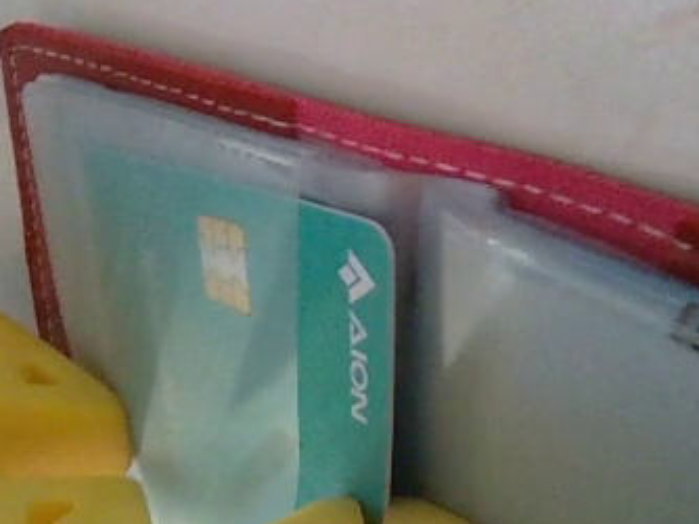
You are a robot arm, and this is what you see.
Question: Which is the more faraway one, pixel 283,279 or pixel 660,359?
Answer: Pixel 283,279.

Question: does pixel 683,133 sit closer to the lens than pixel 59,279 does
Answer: Yes.

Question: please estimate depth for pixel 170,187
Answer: 10.1cm.

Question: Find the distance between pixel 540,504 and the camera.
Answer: 7.8cm.

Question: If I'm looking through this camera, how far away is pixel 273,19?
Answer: 9.2cm.

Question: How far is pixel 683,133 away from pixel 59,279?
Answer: 9.5cm.

